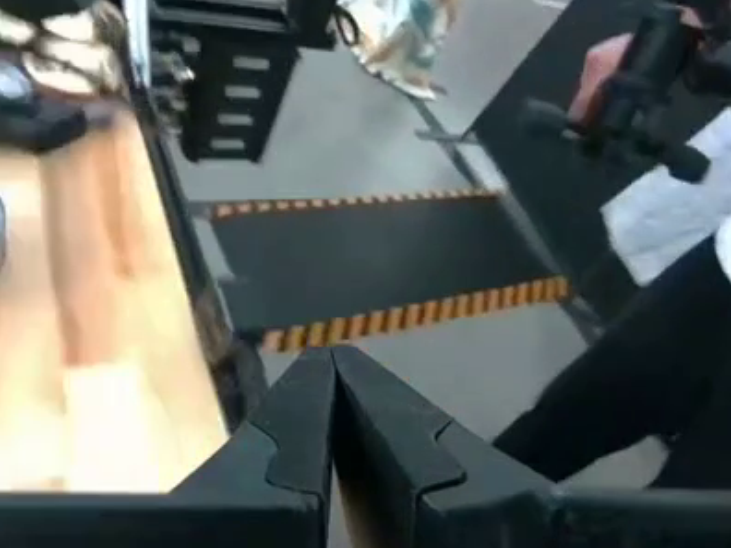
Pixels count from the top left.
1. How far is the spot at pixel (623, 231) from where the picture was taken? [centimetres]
Approx. 178 centimeters.
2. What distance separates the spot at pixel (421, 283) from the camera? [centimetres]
Approx. 176 centimeters.
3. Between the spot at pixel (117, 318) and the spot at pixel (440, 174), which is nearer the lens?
The spot at pixel (117, 318).
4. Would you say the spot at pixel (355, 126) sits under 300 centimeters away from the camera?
Yes.
